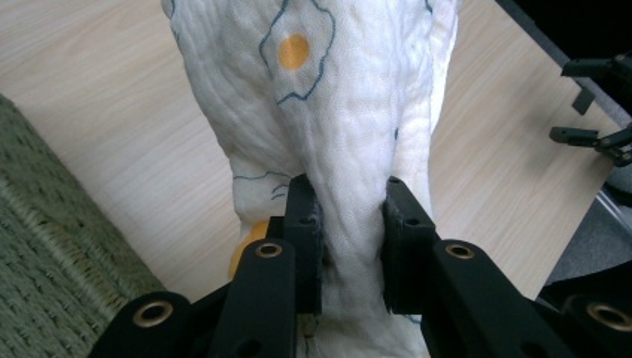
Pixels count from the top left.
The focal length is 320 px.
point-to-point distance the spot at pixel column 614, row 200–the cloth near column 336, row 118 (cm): 168.4
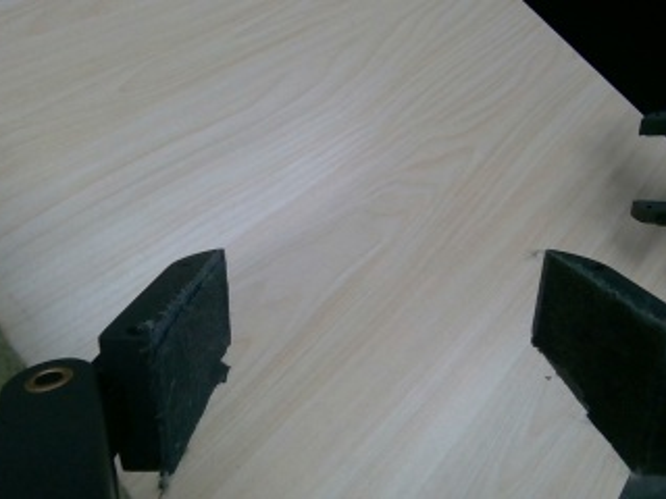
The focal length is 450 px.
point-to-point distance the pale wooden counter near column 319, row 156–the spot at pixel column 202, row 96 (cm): 9.2
